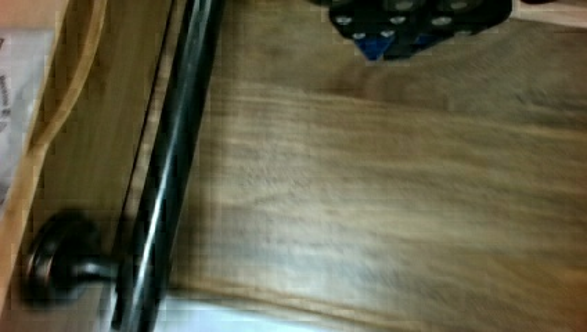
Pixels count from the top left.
In this image, the depth of the point at <75, 198> is roughly 23 cm.
Relative to the camera, the bar located at <172, 159> sits at a depth of 22 cm.
Relative to the camera, the point at <542, 238> sits at a depth of 27 cm.
